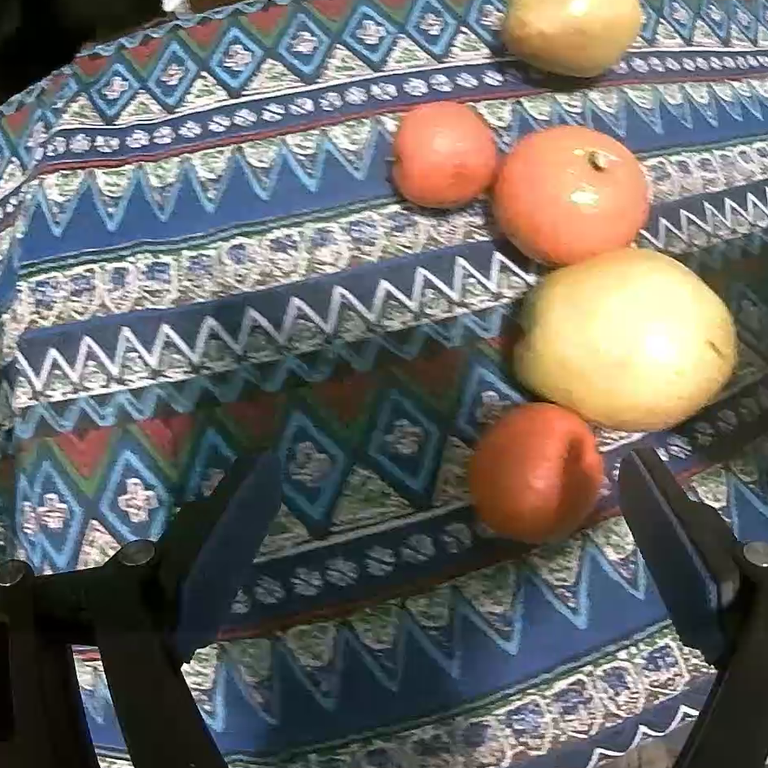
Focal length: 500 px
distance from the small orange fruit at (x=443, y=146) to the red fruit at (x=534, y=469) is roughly 12 cm
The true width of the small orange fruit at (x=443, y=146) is 4 cm.
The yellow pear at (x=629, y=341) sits 15 cm from the camera.
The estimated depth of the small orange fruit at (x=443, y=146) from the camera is 19 cm.
